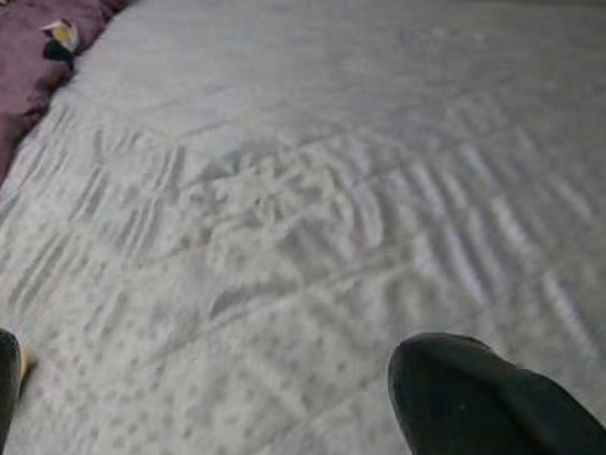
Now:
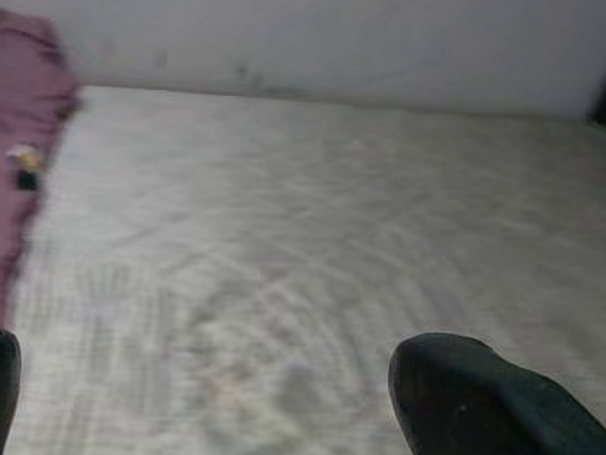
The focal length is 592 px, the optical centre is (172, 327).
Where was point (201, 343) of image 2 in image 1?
[207, 195]
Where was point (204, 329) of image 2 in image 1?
[214, 183]
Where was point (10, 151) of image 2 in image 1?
[44, 27]
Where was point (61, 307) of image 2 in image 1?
[64, 159]
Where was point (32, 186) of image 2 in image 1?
[61, 59]
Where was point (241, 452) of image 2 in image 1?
[225, 288]
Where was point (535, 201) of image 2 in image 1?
out of view
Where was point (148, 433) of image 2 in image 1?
[125, 267]
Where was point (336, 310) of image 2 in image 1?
[372, 171]
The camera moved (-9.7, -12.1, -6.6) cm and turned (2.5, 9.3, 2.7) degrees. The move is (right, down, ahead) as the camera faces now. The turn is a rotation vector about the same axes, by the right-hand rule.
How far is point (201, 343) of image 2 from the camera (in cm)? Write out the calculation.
In image 1: (207, 195)
Lens distortion: small
Without the rotation = (207, 195) rotated by (-2.5, -9.3, -2.7) degrees = (105, 222)
Parallax in y = 222 - 343 = -121 px
Pixels from centre = 222 - 327 = -105 px
Depth = (focal length · move down - pixels from centre · move ahead) / parallax = (592 · (-12.1) - (-105) · (-6.6)) / (-121) = (-7163.2 - 693) / (-121) = -7856.2 / (-121) = 64.9 cm
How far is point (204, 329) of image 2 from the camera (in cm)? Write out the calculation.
In image 1: (214, 183)
Lens distortion: small
Without the rotation = (214, 183) rotated by (-2.5, -9.3, -2.7) degrees = (112, 210)
Parallax in y = 210 - 329 = -119 px
Pixels from centre = 210 - 327 = -117 px
Depth = (focal length · move down - pixels from centre · move ahead) / parallax = (592 · (-12.1) - (-117) · (-6.6)) / (-119) = (-7163.2 - 772.2) / (-119) = -7935.4 / (-119) = 66.7 cm
